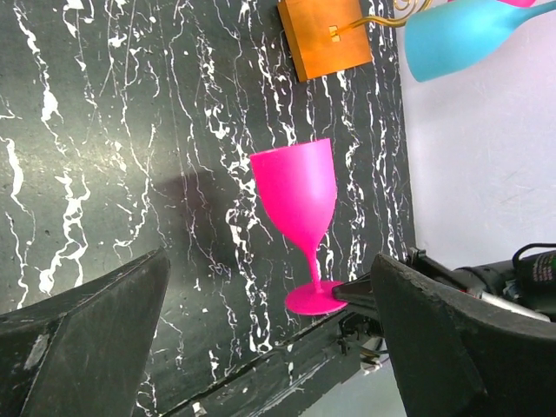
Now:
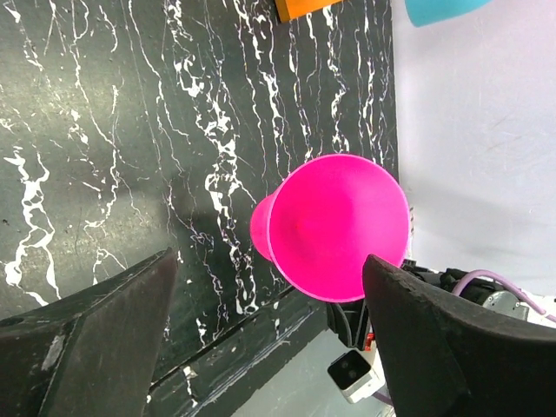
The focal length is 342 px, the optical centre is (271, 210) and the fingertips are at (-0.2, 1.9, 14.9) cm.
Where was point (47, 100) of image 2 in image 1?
[96, 132]
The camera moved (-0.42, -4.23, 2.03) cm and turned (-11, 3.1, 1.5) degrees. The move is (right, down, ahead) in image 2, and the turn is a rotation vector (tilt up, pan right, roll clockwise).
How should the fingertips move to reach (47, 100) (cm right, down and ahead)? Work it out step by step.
Match in image 1: (96, 132)
Lens distortion: small
With the camera's turn undone = (96, 132) rotated by (11, -3.1, -1.5) degrees = (56, 61)
Disparity in y = 61 − 100 = -39 px
Pixels from centre = 61 − 210 = -149 px
Depth = (focal length × move down − pixels from centre × move ahead) / disparity = (342 × (-4.23) − (-149) × 2.03) / (-39) = (-1446.66 − (-302.47)) / (-39) = -1144.19 / (-39) = 29.3 cm
Right of the camera ≈ -19.6 cm
Down from the camera ≈ -9.6 cm
From the fingertips = (right, down, depth) − fingertips = (-19.6, -9.6, 29.3) − (-0.2, 1.9, 14.9) = (-19.4, -11.5, 14.4) cm
Is that point where the fingertips would close? no
